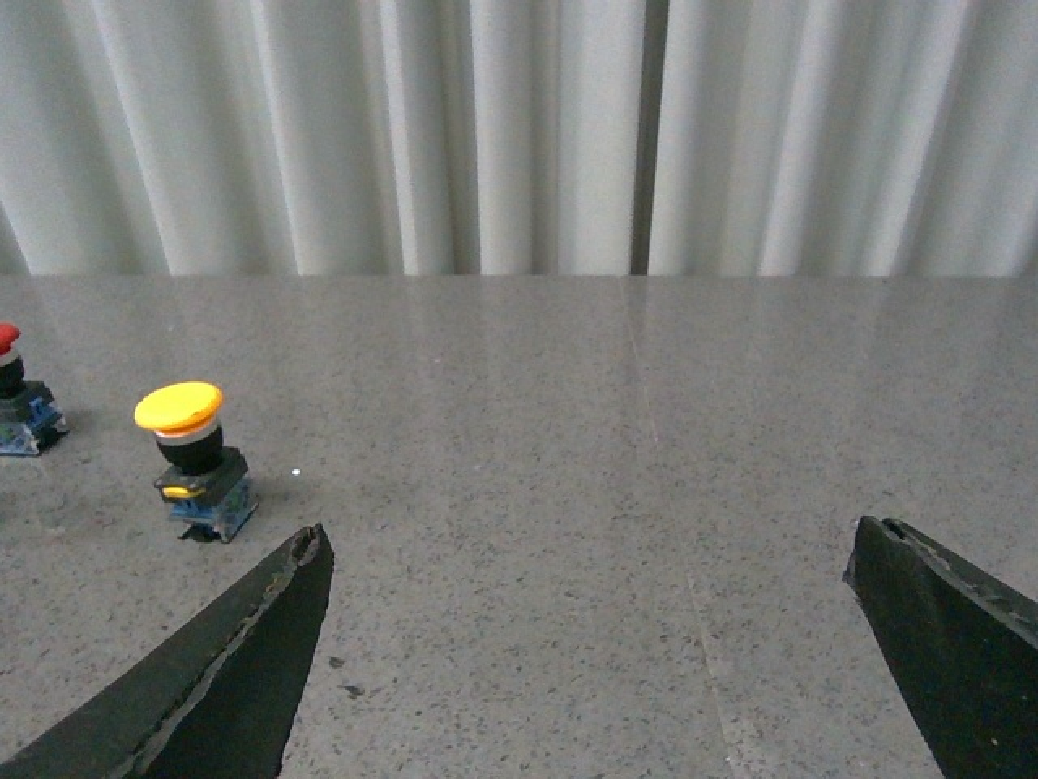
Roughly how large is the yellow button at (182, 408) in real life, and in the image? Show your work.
Actual span ≈ 3.8 cm
Endpoints: (137, 408), (219, 408)
Apparent span = 219 − 137 = 82 px
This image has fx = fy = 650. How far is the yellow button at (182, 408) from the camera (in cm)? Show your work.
Depth = focal length × actual span ÷ apparent span = 650 × 3.8 ÷ 82 = 30.1 cm
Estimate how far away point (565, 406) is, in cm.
45.3
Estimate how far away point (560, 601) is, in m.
0.30
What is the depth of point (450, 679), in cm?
26.4
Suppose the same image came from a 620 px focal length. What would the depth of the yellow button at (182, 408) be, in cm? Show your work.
Depth = focal length × actual span ÷ apparent span = 620 × 3.8 ÷ 82 = 28.7 cm
